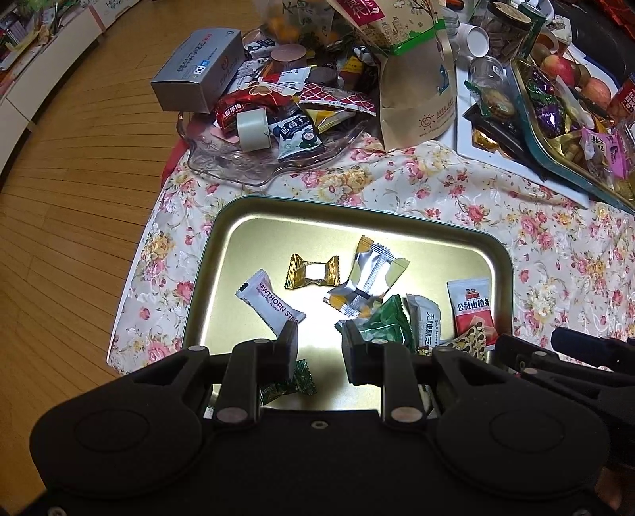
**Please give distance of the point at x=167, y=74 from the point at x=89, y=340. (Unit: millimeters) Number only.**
762

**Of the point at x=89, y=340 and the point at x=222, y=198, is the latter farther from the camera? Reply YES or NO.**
NO

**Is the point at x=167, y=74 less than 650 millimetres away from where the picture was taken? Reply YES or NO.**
YES

